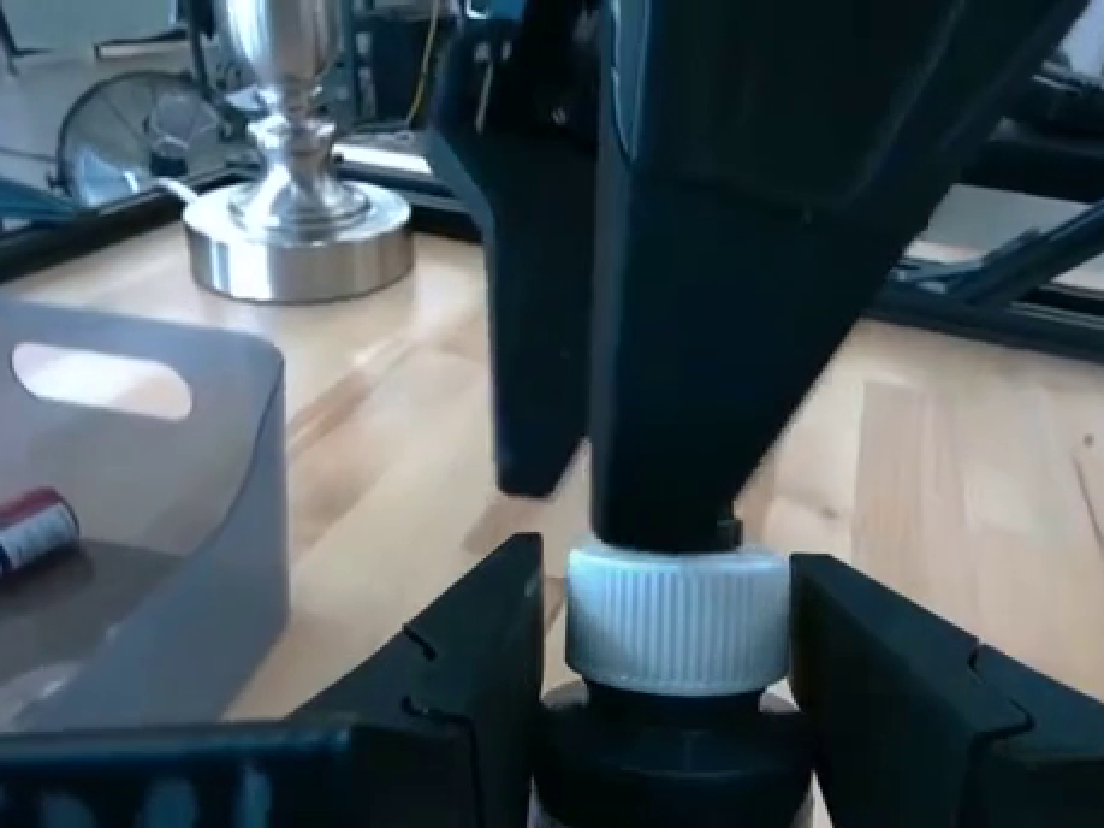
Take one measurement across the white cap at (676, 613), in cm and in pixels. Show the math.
True size ≈ 1.5 cm
Endpoints: (672, 697), (679, 555)
Size in the image = √((679 - 672)² + (697 - 555)²) = 142 px
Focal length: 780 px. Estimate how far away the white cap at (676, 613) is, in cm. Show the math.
Distance = focal length × true size / size in the image = 780 × 1.5 / 142 = 8.2 cm
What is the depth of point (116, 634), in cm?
15.9
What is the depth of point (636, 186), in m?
0.071
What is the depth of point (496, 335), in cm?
15.5
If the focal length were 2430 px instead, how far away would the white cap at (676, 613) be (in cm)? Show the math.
Distance = focal length × true size / size in the image = 2430 × 1.5 / 142 = 25.7 cm
